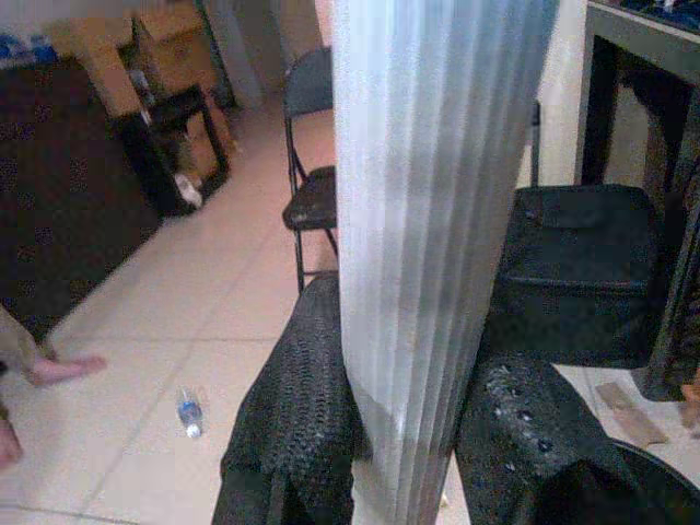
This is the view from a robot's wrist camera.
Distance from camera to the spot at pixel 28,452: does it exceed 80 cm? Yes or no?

yes

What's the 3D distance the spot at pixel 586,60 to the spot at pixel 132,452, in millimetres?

1505 mm

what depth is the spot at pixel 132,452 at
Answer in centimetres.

104.9 cm

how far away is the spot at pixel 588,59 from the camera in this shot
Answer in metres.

1.128 m

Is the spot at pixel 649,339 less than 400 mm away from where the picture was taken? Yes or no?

no

